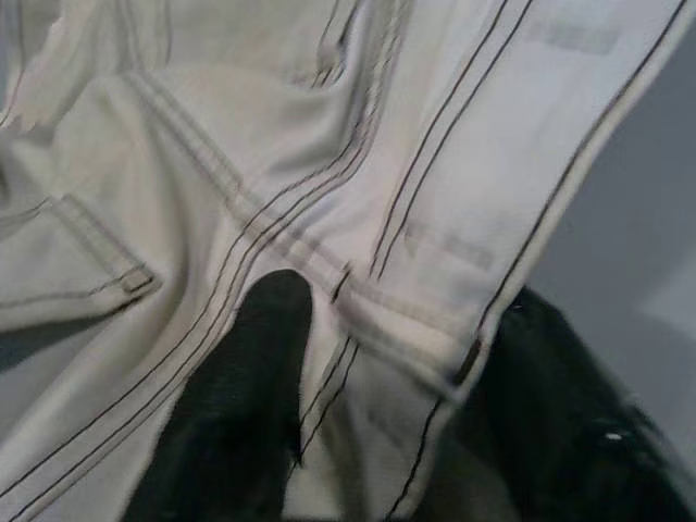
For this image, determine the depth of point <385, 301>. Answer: 8.3 cm
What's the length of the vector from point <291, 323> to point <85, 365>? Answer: 5.6 cm
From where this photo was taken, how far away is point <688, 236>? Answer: 7.4 cm
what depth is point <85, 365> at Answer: 9.9 cm
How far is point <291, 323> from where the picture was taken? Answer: 7.7 cm
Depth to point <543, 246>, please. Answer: 7.5 cm
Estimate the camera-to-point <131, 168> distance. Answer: 12.3 cm
